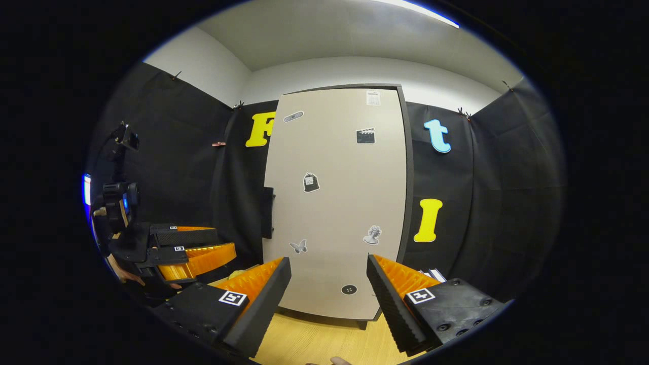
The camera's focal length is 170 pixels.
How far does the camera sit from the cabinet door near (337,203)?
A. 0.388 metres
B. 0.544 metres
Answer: A. 0.388 metres
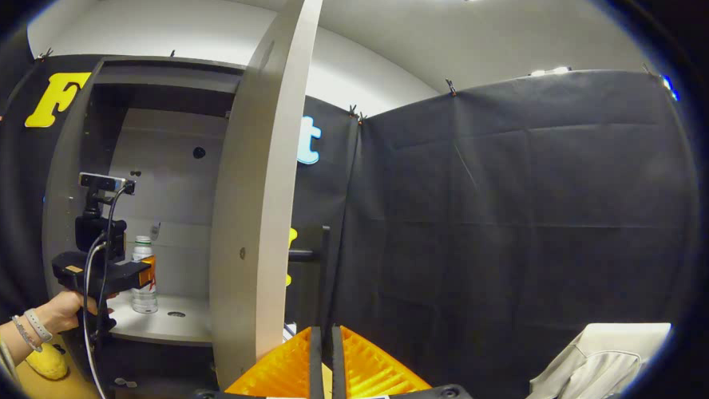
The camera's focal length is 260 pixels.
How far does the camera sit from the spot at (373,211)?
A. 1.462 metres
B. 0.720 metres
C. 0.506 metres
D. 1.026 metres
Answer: D. 1.026 metres
